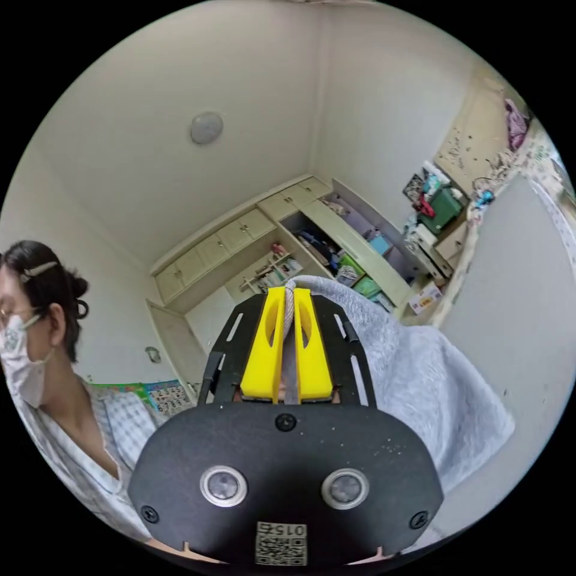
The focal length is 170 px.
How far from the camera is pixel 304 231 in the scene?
252.6cm

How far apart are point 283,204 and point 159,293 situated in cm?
225.4

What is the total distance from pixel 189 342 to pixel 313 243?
6.999 feet

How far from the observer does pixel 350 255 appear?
211.1 centimetres

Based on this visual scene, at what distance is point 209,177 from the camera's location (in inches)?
65.09

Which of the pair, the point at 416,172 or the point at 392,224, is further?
the point at 392,224

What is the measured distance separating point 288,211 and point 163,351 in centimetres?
238.5

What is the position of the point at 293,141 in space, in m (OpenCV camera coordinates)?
(0.061, -2.202, 1.899)

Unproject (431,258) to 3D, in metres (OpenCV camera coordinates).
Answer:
(1.476, -0.338, 1.366)

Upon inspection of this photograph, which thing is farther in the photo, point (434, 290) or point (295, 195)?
point (295, 195)

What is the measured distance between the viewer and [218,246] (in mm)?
2233

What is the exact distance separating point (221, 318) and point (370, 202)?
2822 millimetres

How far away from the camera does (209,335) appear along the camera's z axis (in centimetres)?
229.7

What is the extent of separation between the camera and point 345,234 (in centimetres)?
221.6

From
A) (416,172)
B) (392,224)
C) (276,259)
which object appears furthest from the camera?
(276,259)

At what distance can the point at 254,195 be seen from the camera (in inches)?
93.91

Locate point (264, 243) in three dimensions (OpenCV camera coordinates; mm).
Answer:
(-366, -723, 2491)

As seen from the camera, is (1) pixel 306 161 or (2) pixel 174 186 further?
(1) pixel 306 161

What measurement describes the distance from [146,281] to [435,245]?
3.40 m

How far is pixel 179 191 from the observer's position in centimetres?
153.4

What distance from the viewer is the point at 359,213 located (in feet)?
7.89

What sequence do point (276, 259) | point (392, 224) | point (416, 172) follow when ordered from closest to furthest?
point (416, 172) < point (392, 224) < point (276, 259)

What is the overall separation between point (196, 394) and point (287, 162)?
327.2cm
